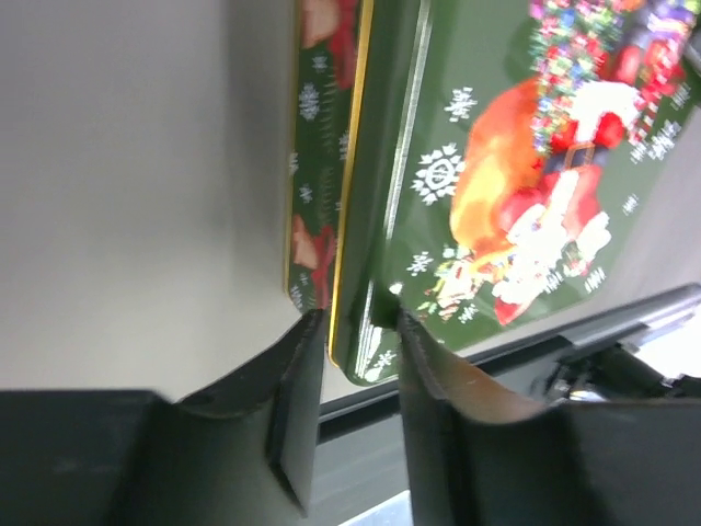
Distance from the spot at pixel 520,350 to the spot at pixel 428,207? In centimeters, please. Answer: About 32.6 cm
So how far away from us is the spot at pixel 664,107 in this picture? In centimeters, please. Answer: About 16.9 cm
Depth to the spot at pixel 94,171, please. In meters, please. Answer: About 0.131 m
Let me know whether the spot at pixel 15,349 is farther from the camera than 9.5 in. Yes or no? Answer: No
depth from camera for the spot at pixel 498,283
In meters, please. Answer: About 0.175 m
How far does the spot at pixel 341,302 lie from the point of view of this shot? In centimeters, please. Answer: About 14.5 cm
